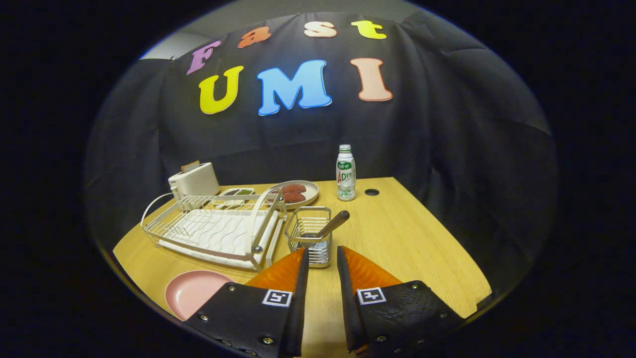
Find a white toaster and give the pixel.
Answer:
(195, 180)

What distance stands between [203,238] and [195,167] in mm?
398

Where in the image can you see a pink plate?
[192,292]

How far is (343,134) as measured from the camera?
0.66 meters

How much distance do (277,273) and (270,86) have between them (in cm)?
79.5

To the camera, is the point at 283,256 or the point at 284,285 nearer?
the point at 284,285

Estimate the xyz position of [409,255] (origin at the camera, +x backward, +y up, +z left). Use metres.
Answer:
(-0.250, -0.152, -0.165)

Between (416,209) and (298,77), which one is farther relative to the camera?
(298,77)

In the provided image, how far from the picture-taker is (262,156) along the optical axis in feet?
2.32

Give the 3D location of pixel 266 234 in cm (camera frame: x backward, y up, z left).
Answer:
(-34.7, -13.1, 13.0)

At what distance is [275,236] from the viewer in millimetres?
334

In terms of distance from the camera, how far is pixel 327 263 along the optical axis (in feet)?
0.81

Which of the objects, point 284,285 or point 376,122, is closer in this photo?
point 284,285

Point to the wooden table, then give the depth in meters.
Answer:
(397, 238), 0.306 meters

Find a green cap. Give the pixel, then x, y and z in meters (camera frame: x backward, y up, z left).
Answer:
[345, 148], at (-0.465, 0.125, -0.066)

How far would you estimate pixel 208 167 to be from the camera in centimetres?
57.5

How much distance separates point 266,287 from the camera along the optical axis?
7.6cm

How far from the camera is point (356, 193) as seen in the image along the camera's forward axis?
576 mm

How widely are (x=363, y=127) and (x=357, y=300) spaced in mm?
704

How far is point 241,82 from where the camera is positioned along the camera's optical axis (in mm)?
566

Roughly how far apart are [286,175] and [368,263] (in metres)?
0.67

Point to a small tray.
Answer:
[238,192]

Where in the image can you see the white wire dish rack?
[213,229]
